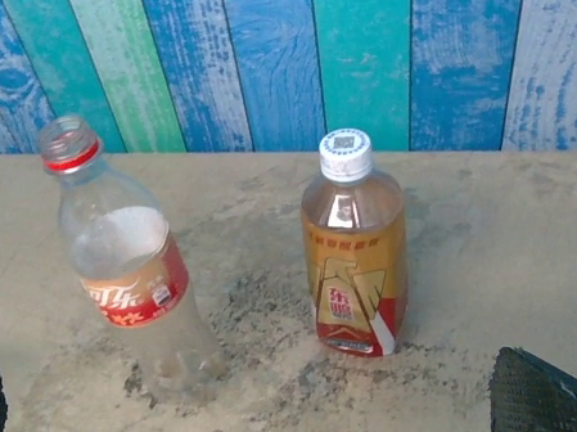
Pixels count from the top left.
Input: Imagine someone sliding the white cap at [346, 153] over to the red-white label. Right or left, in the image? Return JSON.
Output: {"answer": "left"}
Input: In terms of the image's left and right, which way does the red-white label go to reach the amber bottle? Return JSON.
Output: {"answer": "right"}
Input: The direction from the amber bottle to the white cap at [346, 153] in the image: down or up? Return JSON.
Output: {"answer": "up"}
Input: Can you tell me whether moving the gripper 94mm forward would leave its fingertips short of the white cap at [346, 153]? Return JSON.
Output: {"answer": true}
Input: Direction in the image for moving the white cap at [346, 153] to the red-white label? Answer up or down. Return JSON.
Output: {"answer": "down"}
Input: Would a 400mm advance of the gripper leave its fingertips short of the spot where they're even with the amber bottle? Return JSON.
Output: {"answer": false}
